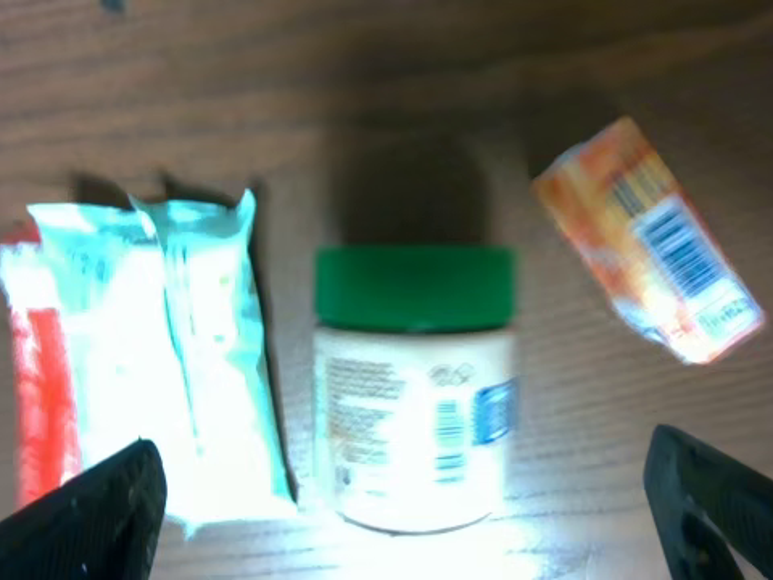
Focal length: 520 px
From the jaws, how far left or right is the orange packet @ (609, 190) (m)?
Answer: Should be 0.062 meters right.
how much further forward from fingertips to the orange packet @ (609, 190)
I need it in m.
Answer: It's 0.078 meters.
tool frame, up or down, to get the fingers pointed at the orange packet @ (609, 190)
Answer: You'd move up.
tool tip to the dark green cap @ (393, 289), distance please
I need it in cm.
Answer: Around 6.2 centimeters, I'd say.
